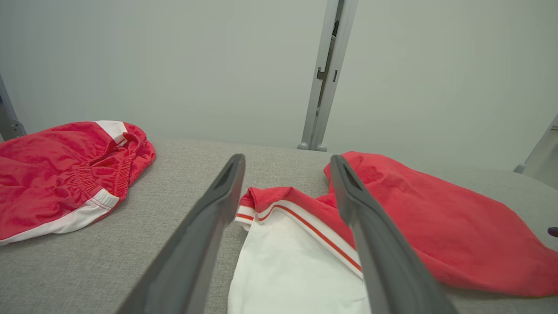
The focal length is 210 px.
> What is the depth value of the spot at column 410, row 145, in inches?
32.0
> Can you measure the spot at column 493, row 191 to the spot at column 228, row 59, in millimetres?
705
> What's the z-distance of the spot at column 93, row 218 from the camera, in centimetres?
22.4
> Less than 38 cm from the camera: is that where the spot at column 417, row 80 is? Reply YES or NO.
NO
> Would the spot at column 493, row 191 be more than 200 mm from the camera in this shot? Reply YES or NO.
YES
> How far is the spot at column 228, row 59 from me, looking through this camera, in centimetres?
63.2
